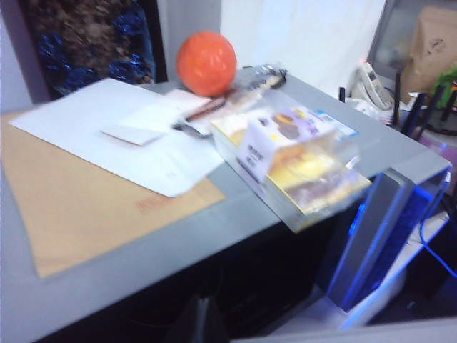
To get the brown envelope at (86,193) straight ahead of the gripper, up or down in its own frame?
Down
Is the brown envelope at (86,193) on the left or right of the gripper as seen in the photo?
Left
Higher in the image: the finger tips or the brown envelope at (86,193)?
The brown envelope at (86,193)
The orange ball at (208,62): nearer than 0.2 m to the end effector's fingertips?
No
